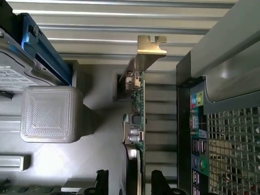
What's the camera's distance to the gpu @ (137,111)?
about 6 inches
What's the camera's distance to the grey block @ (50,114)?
about 3 inches
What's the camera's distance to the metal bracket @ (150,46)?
about 4 inches
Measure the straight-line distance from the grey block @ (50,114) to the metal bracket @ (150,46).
about 3 inches
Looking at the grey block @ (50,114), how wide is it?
about 1 inch
